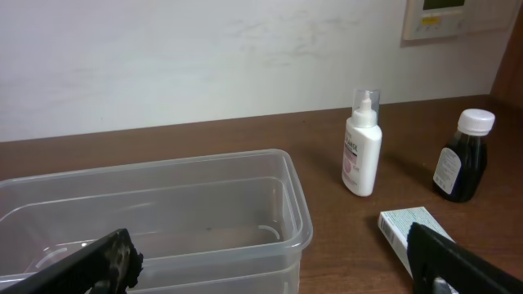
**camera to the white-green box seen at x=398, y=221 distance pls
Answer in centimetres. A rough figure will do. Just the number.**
28

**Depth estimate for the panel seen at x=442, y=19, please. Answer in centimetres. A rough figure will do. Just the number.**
53

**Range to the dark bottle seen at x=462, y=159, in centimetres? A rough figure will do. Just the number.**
31

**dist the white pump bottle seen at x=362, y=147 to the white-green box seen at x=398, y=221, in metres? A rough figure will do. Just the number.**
0.09

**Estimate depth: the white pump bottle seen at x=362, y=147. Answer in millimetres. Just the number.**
319

